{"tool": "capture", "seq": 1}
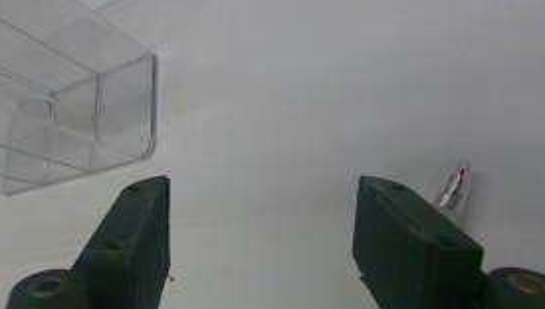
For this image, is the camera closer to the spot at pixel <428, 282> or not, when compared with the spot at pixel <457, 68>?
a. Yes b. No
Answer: a
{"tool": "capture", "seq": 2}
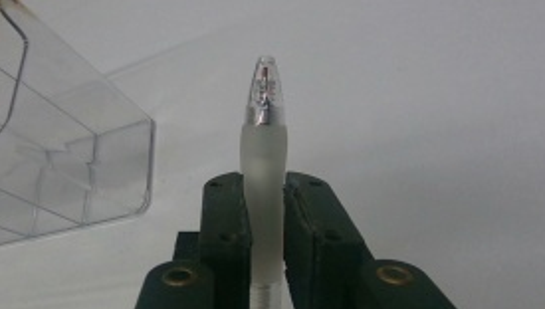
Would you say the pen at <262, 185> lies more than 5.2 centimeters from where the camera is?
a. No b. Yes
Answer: b
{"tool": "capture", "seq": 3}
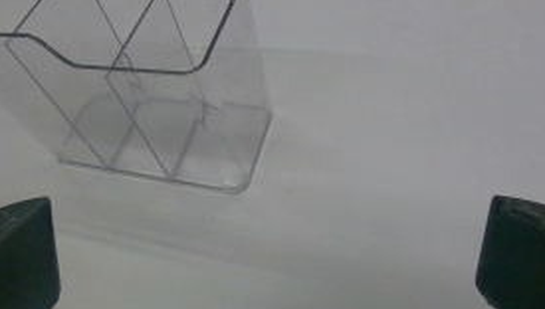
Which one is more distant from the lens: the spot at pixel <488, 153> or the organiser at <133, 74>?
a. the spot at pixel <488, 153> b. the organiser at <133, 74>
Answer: a
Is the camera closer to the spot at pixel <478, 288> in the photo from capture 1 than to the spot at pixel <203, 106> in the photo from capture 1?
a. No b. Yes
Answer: b
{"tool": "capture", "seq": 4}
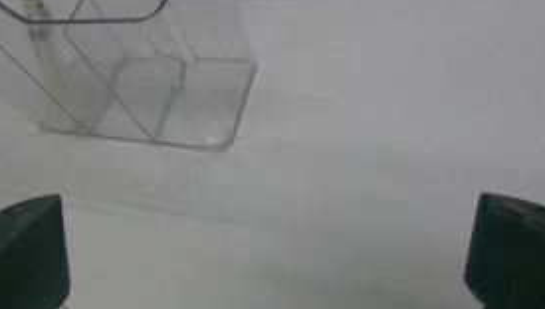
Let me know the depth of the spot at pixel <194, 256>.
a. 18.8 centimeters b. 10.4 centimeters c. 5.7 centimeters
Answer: a
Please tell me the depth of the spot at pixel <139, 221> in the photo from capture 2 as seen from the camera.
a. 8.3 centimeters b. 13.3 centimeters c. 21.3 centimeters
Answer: c
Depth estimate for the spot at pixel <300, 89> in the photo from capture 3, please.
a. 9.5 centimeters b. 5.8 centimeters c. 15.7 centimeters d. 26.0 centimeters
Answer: d
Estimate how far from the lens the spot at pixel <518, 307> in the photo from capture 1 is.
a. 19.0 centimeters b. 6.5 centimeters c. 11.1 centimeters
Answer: b
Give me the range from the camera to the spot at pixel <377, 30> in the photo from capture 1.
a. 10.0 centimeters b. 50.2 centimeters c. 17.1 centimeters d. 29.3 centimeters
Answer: c
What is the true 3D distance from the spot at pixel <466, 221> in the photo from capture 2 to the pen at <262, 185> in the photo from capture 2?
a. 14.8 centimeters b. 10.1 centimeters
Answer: b
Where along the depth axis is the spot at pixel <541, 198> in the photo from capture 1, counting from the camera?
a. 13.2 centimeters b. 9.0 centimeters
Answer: a
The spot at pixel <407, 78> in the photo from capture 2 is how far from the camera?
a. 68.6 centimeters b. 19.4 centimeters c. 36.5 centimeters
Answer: b
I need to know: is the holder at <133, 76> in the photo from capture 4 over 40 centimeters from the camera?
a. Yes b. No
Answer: b
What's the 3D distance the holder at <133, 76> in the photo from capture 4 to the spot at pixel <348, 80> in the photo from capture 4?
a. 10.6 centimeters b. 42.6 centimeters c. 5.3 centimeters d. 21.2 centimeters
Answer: a
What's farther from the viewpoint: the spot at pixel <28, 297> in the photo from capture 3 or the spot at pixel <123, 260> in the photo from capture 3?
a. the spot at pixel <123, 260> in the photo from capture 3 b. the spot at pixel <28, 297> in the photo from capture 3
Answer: a
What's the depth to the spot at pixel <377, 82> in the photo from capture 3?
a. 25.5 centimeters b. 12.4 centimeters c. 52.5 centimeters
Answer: a
